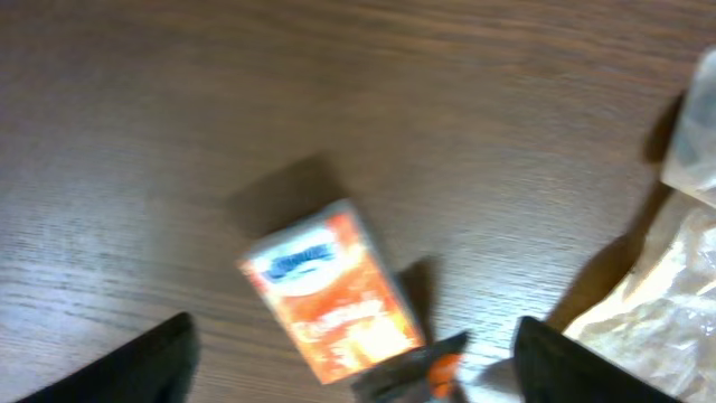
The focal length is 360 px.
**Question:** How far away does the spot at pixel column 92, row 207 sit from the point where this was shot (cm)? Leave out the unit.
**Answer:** 18.1

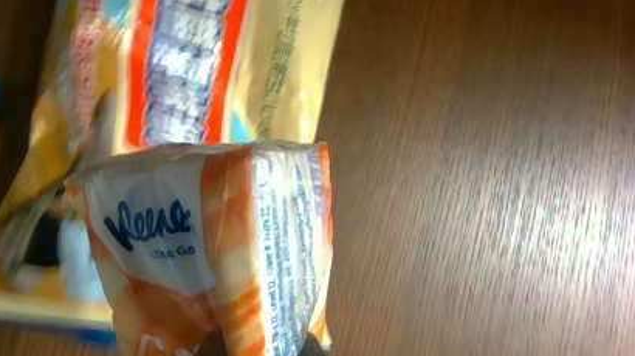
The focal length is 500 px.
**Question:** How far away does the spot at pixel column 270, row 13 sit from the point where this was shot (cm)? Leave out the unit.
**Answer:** 20.7

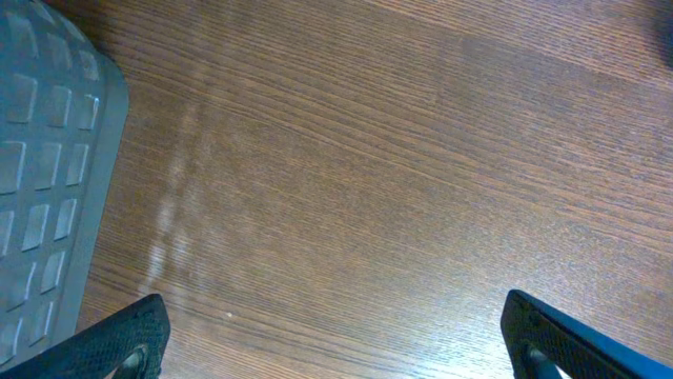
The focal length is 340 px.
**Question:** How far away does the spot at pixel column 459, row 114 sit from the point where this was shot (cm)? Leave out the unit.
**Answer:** 24.9

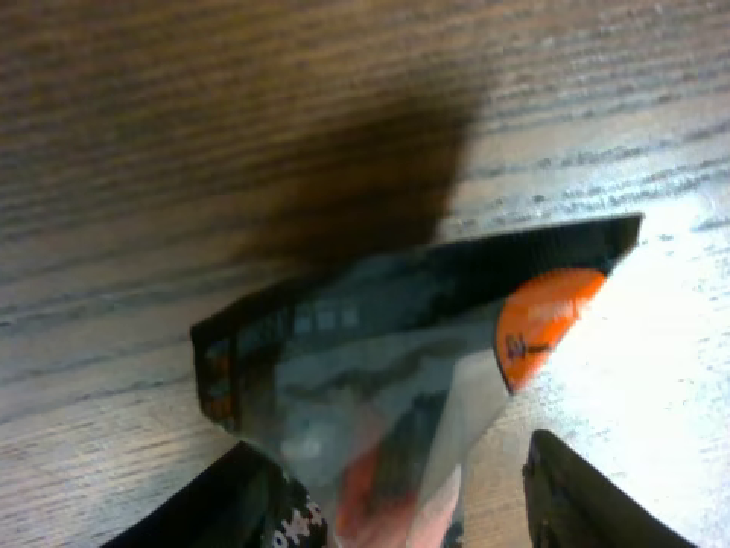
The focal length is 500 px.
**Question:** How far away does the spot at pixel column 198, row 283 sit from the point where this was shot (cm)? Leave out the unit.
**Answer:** 9.7

